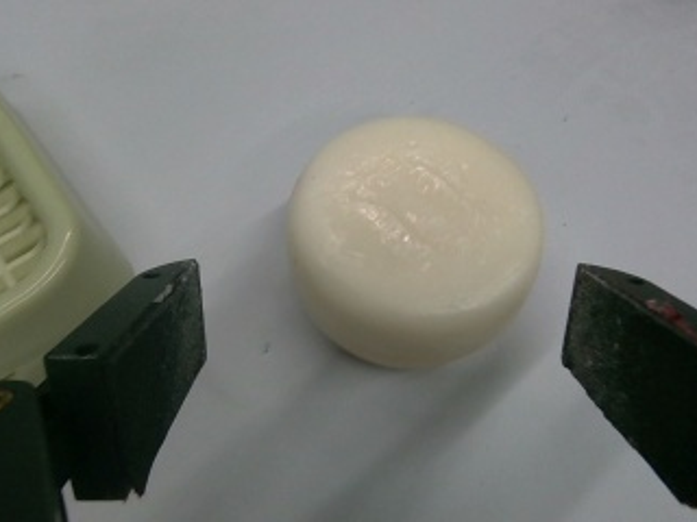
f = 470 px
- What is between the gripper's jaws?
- A round, cream-white bar that looks like soap is between the two jaws.
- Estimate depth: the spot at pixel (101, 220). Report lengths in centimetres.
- It's 15.3 cm away.
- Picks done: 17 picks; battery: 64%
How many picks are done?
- 17 picks are done.
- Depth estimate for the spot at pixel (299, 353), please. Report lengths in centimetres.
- It's roughly 13.5 cm from the lens.
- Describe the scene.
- A round, cream-white object that looks like a bar of soap rests on a plain pale surface. Two dark gripper jaws reach in from the left and right. Part of a pale green plastic item shows at the left edge.
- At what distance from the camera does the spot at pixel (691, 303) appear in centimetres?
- Its depth is about 14.6 cm.
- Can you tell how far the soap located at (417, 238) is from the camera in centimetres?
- 11.3 cm or so.
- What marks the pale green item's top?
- Raised ridges with slots
